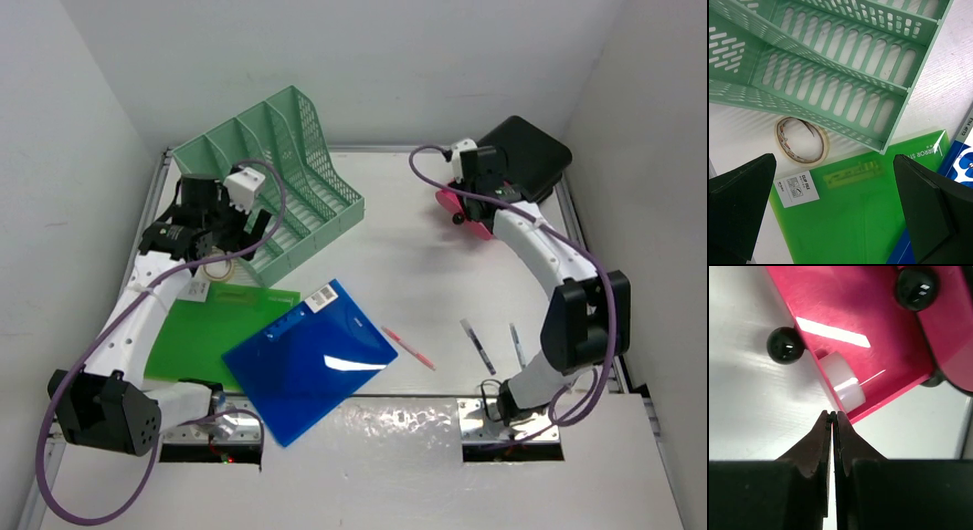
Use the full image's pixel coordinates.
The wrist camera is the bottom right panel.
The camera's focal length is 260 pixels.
| width of the black ball knob @ (785, 344) in scene | 28 millimeters. |
| depth to the black ball knob @ (785, 344) | 202 millimeters. |
